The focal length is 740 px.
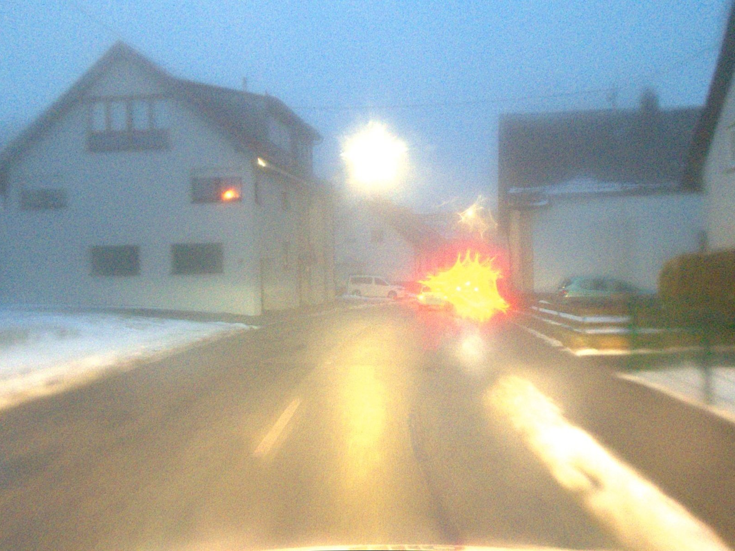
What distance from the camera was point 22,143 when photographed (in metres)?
29.0

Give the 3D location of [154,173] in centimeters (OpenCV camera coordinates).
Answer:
(-828, -378, 2876)

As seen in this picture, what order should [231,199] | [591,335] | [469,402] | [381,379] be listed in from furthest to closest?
1. [231,199]
2. [591,335]
3. [381,379]
4. [469,402]

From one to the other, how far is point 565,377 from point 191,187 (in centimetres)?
2058

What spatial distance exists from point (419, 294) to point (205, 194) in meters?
12.1

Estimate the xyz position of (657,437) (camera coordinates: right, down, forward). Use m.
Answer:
(2.66, 1.42, 6.80)

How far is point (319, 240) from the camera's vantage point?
41.7m

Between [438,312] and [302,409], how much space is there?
29.4m

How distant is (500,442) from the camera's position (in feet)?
23.1

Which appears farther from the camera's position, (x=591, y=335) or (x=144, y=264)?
(x=144, y=264)

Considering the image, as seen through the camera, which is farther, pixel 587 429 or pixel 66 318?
pixel 66 318

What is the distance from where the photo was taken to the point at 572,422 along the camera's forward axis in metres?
7.57

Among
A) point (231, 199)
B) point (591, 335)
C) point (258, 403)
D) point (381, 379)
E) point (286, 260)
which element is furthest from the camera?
point (286, 260)

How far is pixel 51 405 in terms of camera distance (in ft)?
28.1

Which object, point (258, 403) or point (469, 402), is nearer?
point (258, 403)

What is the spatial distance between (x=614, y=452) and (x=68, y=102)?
1084 inches

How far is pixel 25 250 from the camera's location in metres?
29.6

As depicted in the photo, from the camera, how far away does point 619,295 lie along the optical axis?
78.9ft

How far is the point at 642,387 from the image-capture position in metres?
9.49

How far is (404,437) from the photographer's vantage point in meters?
6.99

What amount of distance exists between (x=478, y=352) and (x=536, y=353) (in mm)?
1153

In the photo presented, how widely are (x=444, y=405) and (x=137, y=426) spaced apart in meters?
3.60

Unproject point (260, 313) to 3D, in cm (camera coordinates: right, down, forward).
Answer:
(-415, 141, 2883)
